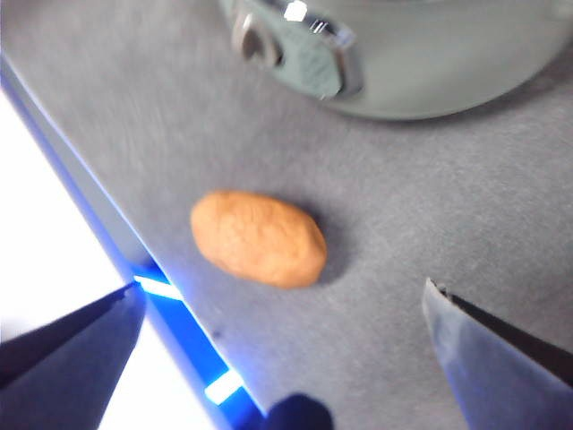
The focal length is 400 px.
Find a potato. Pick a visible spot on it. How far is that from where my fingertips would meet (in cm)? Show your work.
Where the fingertips would meet: at (293, 291), depth: about 13.4 cm
Potato: at (255, 236), depth: about 24.0 cm
Ahead = object depth - fingertip depth = 24.0 - 13.4 = 10.6 cm
Right of the fingertips: about -2.3 cm
Down from the fingertips: about -1.2 cm
Distance = sqrt(ahead^2 + right^2 + down^2) = sqrt(10.6^2 + (-2.3)^2 + (-1.2)^2) = 10.9 cm
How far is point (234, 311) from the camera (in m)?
0.287
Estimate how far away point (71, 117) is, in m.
0.346
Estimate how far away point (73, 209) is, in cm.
32.9
